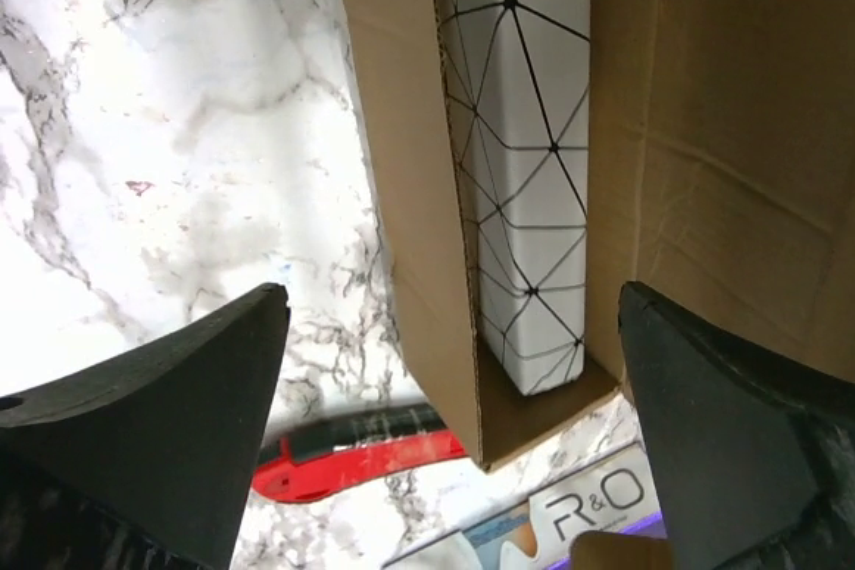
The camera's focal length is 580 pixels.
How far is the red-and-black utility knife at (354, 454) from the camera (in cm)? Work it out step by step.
Real size ~ 3.5 cm
Opposite edges: (343, 417), (362, 482)
Size in pixels = sqrt((362 - 343)**2 + (482 - 417)**2) = 68 px
Distance = focal length * real size / size in pixels = 580 * 3.5 / 68 = 29.9 cm
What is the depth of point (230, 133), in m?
0.214
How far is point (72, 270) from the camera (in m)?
0.219
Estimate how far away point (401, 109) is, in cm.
17.8
